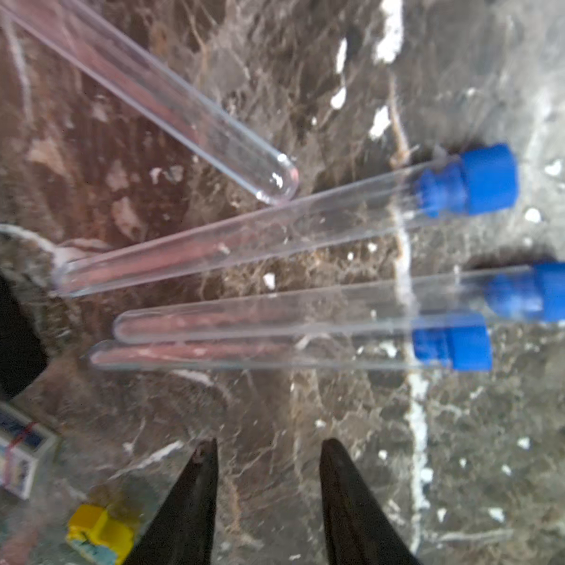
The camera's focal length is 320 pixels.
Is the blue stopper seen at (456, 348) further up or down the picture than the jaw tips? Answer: up
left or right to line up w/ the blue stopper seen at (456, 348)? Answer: right
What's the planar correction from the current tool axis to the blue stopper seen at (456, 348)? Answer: 6.0 cm to the right, 2.4 cm up
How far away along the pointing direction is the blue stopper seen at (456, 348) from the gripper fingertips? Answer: 1.6 cm
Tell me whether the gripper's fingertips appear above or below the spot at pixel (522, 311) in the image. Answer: below
